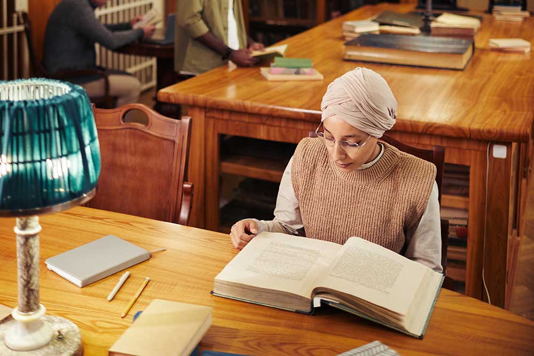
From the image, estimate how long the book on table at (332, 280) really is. Probably 49 cm.
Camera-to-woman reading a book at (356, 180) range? I'd estimate 272 cm.
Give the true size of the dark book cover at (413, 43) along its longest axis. About 53 cm.
